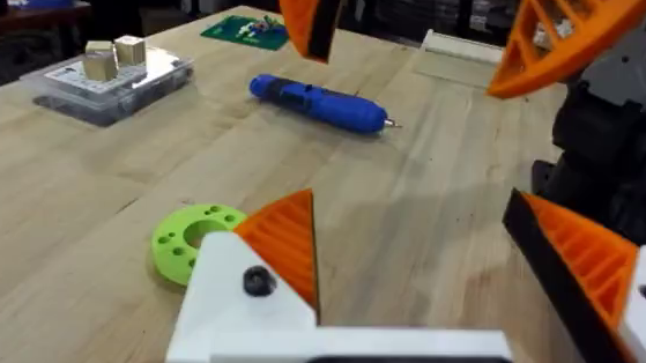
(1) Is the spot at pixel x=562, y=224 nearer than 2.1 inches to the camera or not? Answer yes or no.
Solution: No
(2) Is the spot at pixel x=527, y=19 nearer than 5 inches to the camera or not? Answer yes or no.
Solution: No
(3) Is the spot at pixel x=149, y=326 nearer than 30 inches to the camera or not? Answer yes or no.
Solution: Yes
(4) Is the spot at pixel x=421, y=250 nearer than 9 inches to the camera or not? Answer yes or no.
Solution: No
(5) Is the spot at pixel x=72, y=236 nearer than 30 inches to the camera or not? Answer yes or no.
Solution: Yes
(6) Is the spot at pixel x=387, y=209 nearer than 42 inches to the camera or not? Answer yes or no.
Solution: Yes
